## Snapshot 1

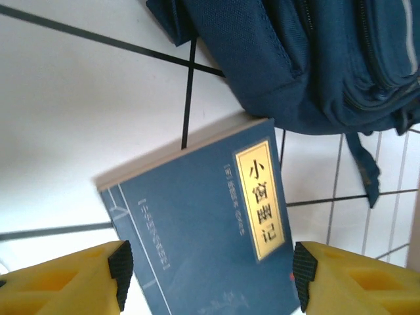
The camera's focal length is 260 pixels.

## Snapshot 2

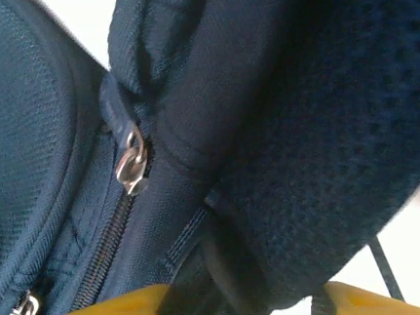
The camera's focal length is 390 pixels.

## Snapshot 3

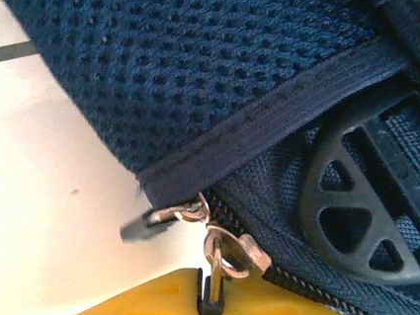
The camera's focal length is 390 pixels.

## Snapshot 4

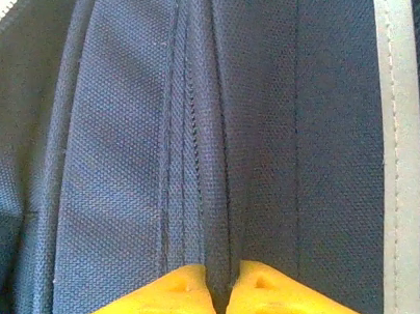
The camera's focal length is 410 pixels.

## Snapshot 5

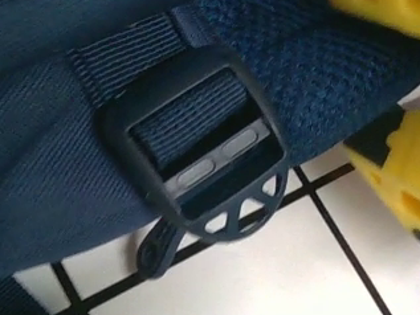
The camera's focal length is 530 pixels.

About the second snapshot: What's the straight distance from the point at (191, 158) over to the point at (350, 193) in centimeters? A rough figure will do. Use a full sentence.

The 3D distance between the point at (191, 158) and the point at (350, 193) comes to 4 cm.

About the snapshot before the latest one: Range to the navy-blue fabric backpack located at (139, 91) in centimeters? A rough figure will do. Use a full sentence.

Measured from the camera, the navy-blue fabric backpack located at (139, 91) is 10 cm away.

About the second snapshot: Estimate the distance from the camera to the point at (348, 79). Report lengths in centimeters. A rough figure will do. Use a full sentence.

The distance from the camera to the point at (348, 79) comes out to 7 cm.

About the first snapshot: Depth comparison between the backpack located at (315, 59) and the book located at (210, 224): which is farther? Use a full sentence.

Ranking the backpack located at (315, 59) and the book located at (210, 224) by depth, the farther comes out as the book.

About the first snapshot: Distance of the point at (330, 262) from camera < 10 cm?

Yes.

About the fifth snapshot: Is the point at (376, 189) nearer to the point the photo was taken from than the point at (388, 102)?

No.

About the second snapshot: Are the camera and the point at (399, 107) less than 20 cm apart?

Yes.

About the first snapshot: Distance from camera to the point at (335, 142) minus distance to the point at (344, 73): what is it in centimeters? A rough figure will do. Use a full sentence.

The depth of the point at (335, 142) exceeds that of the point at (344, 73) by 12 cm.

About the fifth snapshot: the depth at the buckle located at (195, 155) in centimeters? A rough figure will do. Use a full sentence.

The camera sees the buckle located at (195, 155) at a depth of 11 cm.

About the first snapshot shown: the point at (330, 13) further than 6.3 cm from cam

Yes.

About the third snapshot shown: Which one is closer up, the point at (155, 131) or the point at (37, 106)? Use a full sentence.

Looking at the point at (155, 131) and the point at (37, 106), what sits nearer the lens is the point at (155, 131).

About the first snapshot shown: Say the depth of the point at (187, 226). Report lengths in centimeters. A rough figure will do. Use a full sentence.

The point at (187, 226) lies at roughly 16 cm from the camera.

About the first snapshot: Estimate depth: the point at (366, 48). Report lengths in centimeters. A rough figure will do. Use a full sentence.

The distance from the camera to the point at (366, 48) comes out to 17 cm.

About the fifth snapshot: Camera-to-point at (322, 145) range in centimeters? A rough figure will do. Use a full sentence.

From the lens, the point at (322, 145) is about 13 cm away.

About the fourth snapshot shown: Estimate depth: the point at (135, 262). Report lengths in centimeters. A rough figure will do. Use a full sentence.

The depth of the point at (135, 262) is 10 cm.

